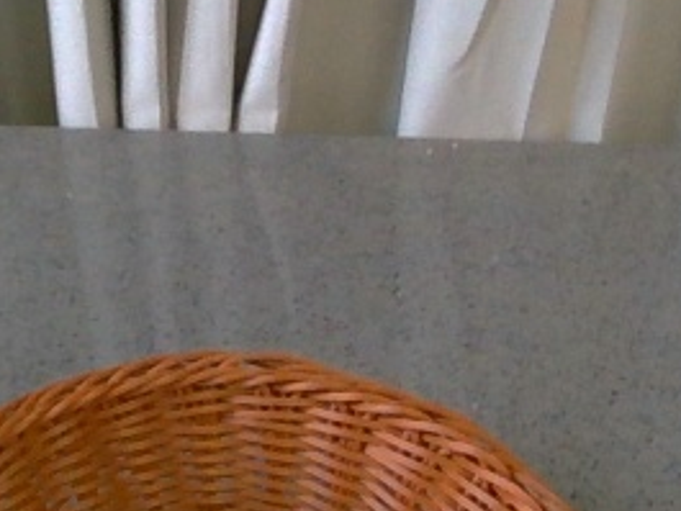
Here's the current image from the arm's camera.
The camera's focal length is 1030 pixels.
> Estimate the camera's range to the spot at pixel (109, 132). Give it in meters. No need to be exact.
0.62 meters
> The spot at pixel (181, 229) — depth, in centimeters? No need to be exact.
54 centimeters
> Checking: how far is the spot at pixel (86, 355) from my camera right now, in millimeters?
454 millimeters
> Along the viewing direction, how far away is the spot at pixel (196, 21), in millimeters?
570 millimeters
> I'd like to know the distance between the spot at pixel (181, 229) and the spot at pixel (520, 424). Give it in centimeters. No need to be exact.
21 centimeters
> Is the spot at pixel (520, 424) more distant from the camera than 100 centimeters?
no
